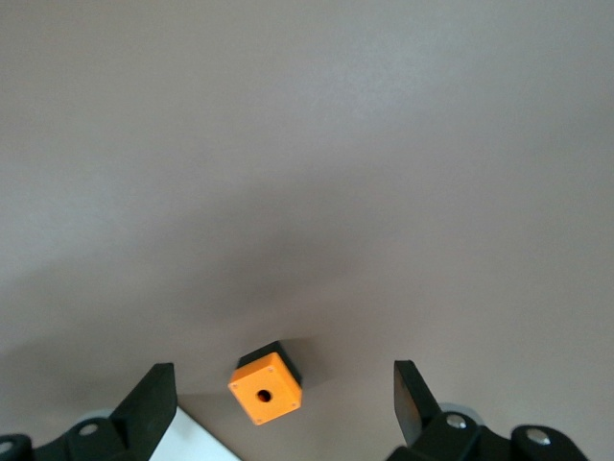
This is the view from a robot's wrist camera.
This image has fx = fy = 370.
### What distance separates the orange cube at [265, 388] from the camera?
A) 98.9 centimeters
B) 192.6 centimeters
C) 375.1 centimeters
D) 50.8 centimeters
D)

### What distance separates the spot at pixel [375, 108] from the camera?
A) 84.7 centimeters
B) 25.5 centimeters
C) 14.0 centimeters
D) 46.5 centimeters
D)

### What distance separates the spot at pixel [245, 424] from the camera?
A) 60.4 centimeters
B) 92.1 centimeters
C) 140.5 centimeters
A)

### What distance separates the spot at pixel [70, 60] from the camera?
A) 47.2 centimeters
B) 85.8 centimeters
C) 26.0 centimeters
A)

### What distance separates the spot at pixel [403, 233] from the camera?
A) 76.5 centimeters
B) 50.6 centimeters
B)

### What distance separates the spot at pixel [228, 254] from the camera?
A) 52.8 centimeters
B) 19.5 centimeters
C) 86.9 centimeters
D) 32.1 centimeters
A)

